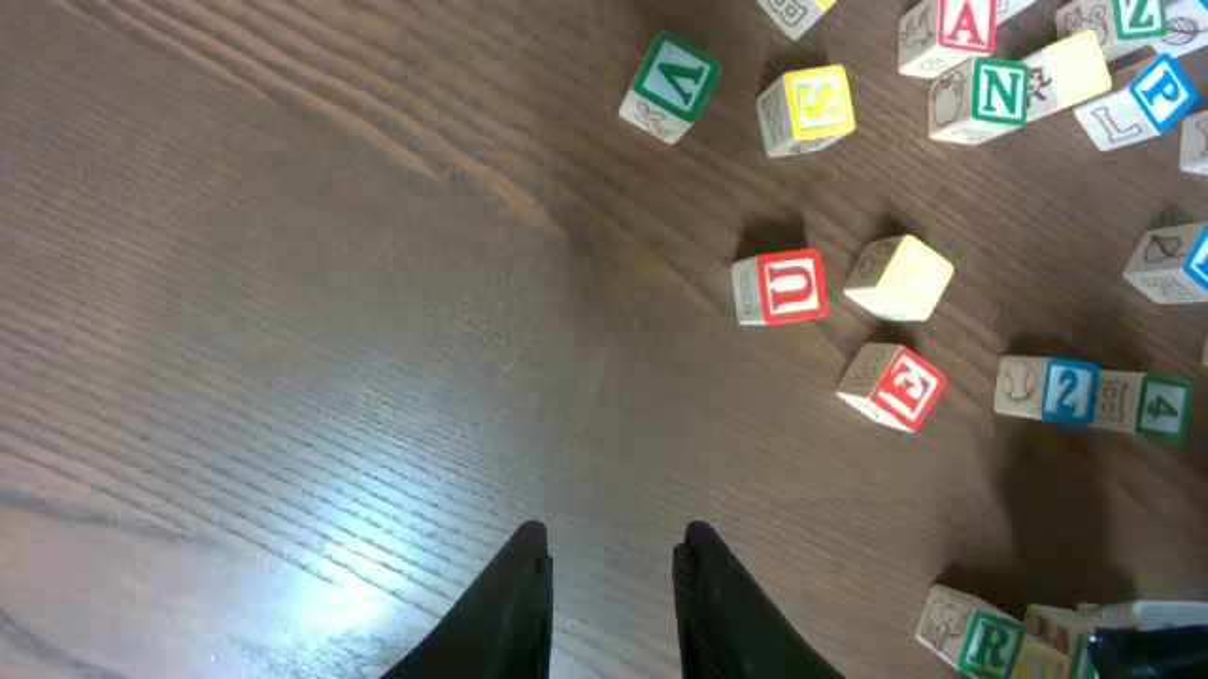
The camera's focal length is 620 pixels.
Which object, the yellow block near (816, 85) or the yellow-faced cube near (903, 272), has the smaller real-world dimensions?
yellow block
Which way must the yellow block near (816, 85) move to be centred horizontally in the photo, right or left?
left
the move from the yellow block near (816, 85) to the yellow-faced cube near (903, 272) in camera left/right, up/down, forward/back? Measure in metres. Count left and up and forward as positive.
-0.042, -0.080, 0.008
